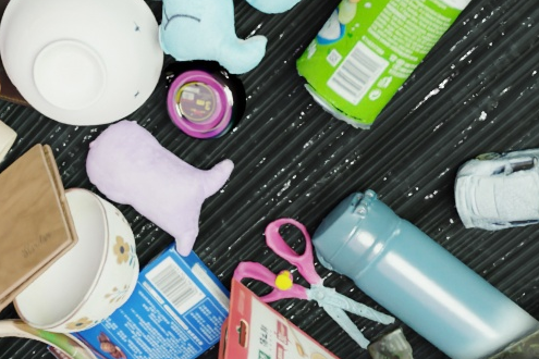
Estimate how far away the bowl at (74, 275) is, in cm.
78.6
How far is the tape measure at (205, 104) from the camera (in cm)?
73.1
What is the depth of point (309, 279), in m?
0.782
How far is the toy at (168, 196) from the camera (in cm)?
76.6
